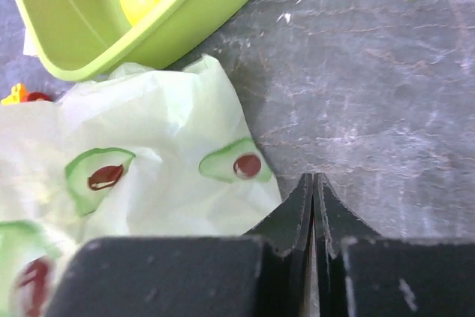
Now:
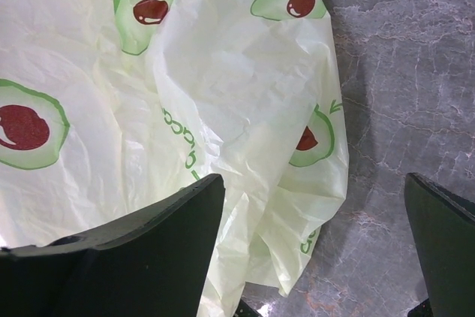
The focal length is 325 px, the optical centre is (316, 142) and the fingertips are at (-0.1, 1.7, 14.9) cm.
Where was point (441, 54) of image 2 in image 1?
[422, 188]
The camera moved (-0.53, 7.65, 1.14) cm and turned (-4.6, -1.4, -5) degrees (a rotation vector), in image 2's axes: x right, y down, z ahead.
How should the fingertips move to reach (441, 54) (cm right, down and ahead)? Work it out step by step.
In image 1: (422, 188)
Lens distortion: small
Without the rotation = (422, 188) rotated by (4.6, 1.4, 5) degrees = (427, 171)
Disparity in y = 171 - 54 = 117 px
Pixels from centre = 171 - 142 = 29 px
Depth = (focal length * move down - pixels from centre * move ahead) / disparity = (325 * 7.65 - 29 * 1.14) / 117 = (2486.25 - 33.06) / 117 = 2453.19 / 117 = 21.0 cm
Right of the camera = (x - centre x) * depth / focal length = (441 - 316) * 21.0 / 325 = 8.1 cm
Down from the camera = (y - centre y) * depth / focal length = (54 - 142) * 21.0 / 325 = -5.7 cm
From the fingertips = (right, down, depth) - fingertips = (8.1, -5.7, 21.0) - (-0.1, 1.7, 14.9) = (8.2, -7.4, 6.1) cm
Between the fingers? no
